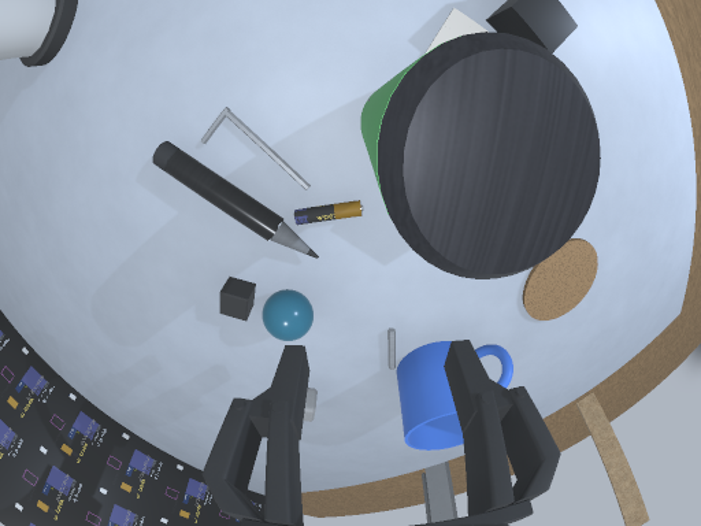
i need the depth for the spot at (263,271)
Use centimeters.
about 22 centimeters
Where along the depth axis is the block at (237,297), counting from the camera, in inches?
about 8 inches
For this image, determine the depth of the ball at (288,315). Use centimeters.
about 19 centimeters
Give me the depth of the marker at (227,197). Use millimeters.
about 166 millimeters
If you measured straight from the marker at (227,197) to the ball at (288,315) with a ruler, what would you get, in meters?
about 0.09 meters
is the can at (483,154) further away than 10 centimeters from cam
no
